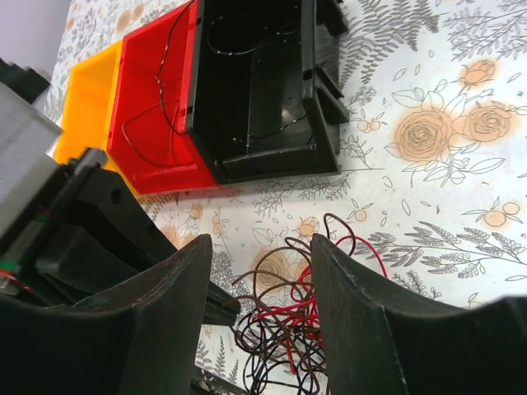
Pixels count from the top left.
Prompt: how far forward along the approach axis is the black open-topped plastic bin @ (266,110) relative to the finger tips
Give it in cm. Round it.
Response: 20 cm

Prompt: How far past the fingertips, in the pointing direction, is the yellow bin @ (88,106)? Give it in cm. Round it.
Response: 30 cm

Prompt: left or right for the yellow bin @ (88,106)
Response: left

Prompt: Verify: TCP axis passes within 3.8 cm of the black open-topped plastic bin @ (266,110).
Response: no

